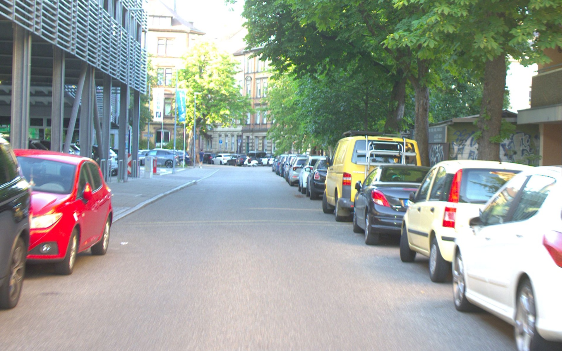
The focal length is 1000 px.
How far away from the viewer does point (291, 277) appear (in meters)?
12.2

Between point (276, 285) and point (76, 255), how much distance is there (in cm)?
248

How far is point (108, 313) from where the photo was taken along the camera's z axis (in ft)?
30.4

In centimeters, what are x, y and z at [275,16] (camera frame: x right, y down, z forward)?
(-14, -565, 3666)

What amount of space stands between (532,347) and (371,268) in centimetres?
643

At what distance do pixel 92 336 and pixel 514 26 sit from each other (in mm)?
14917

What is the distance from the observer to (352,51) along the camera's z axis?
39243 millimetres

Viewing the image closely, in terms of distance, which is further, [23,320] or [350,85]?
[350,85]

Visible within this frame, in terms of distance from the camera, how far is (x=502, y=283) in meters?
8.22

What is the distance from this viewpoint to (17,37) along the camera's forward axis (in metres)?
31.2

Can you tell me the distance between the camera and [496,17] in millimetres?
18747

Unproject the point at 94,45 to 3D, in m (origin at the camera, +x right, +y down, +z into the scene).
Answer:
(-6.22, -4.22, 33.74)

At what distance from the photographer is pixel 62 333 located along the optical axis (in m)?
8.21

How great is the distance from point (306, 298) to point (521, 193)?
9.01 feet

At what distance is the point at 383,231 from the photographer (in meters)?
16.9

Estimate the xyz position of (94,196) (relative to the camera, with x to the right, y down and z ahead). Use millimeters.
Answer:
(-2336, 314, 12659)

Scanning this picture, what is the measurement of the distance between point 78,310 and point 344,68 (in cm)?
3624

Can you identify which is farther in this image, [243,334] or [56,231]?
[56,231]

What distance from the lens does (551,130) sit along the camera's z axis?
32654 mm

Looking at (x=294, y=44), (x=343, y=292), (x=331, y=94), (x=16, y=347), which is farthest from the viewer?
(x=331, y=94)

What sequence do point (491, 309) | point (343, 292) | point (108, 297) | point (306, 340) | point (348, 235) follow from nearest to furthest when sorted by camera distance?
point (306, 340), point (491, 309), point (108, 297), point (343, 292), point (348, 235)

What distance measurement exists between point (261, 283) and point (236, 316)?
2.28 meters

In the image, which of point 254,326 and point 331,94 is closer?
point 254,326
